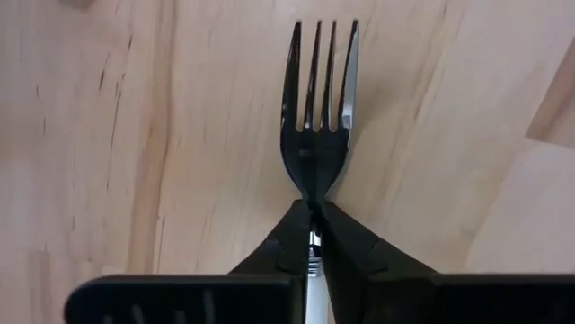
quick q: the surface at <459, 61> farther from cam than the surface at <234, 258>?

nope

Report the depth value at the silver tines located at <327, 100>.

approx. 8.7 centimetres

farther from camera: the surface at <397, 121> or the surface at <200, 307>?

the surface at <397, 121>

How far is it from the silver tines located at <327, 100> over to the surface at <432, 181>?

approx. 4.5 centimetres

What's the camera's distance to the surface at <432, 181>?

approx. 9.6 centimetres

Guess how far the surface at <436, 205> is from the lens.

approx. 9.8 centimetres

